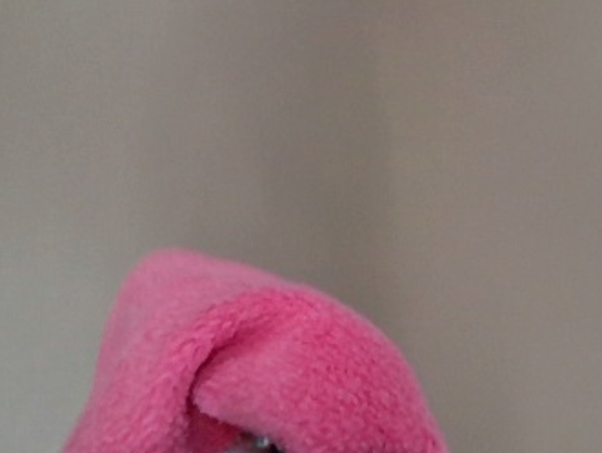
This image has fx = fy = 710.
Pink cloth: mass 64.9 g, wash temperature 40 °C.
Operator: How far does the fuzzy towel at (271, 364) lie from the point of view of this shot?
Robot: 5.7 inches
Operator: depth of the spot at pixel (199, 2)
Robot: 19.5 inches
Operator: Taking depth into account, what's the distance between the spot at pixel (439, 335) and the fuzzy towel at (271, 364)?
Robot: 13.3 inches
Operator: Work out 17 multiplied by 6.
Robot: 102
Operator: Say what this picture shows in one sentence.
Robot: A fuzzy pink cloth, folded over at the bottom of the view, lies in front of a plain grayish-beige surface.
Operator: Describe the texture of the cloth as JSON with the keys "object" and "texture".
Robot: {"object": "cloth", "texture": "soft and fuzzy"}
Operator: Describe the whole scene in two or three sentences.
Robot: A bright pink, plush piece of fabric fills the lower part of the view, with a deep fold in it. Something small and partly shiny is just visible by the fold at the bottom edge. The rest of the scene is a plain, blurry grayish-beige surface.
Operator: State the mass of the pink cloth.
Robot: 64.9 g
